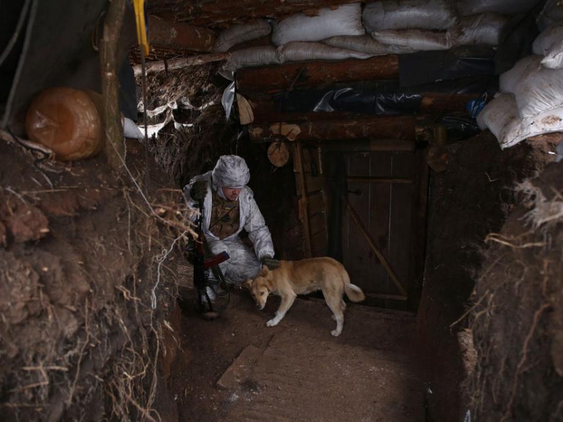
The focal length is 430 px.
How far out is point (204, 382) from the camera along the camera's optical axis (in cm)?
396

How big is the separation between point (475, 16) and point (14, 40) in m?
3.98

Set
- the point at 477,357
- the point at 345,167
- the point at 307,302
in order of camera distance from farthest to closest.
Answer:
the point at 345,167 → the point at 307,302 → the point at 477,357

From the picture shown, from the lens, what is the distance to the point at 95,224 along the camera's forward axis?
2.31m

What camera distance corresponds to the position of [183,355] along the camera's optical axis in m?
3.97

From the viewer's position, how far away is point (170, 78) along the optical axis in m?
5.50

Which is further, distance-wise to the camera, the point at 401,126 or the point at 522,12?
the point at 401,126

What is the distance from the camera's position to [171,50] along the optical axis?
176 inches

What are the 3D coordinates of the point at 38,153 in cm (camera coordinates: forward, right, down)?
(226, -128, -30)

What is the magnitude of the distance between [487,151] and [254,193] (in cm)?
413

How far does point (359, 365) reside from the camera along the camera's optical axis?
418 cm

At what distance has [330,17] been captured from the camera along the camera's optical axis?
14.6 ft

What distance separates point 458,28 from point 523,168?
194 cm

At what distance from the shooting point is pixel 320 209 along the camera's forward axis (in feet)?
24.0

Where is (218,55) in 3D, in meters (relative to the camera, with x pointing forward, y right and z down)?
(5.09, -0.75, -1.84)

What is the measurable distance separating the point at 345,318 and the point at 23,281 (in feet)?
12.7

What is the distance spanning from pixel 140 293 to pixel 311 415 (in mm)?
1986

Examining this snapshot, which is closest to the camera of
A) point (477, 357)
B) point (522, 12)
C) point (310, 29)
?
point (477, 357)

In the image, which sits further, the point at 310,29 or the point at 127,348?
the point at 310,29

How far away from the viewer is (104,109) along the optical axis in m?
2.57

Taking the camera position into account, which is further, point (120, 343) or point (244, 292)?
point (244, 292)

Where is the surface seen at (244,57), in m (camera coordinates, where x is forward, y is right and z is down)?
(5.08, -0.44, -1.81)

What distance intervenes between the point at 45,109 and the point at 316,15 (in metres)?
3.13
